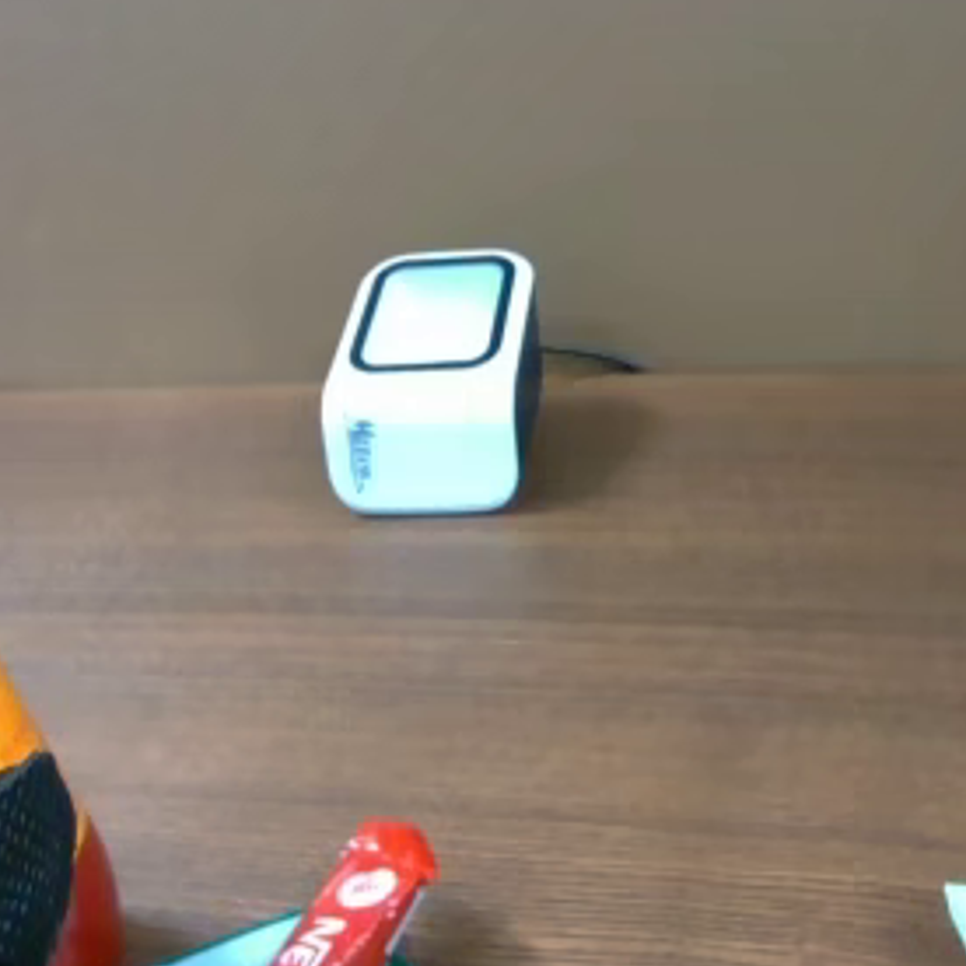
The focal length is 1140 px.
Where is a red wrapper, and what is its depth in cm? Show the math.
Location: (330, 964)
Opposite edges: (304, 917), (382, 965)
Size in pixels = sqrt((382 - 304)^2 + (965 - 917)^2) = 92 px
Physical size ≈ 2.3 cm
Depth = focal length * physical size / size in pixels = 1140 * 2.3 / 92 = 28.5 cm
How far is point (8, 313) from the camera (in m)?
0.70
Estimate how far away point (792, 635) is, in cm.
41.9
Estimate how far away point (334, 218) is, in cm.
63.5
